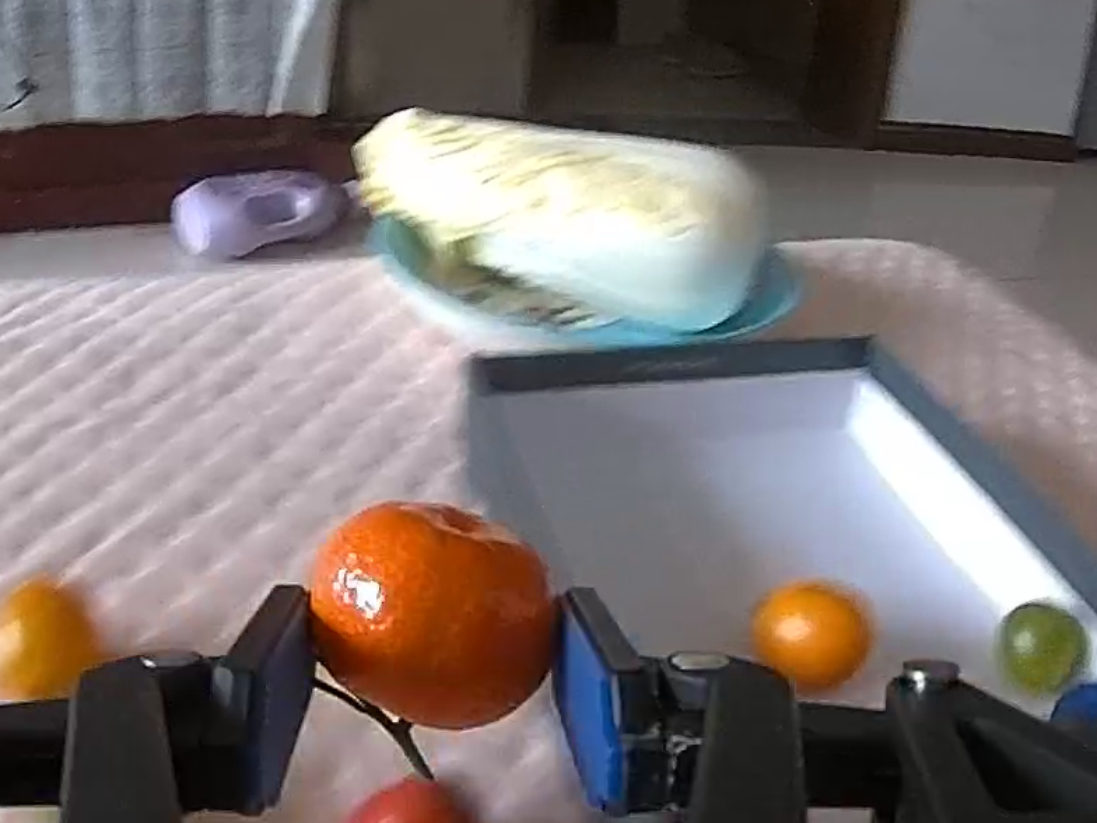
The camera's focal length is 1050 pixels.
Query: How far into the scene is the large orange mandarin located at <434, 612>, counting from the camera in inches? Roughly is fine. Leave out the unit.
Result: 5
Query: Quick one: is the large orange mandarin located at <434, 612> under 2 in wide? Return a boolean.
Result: true
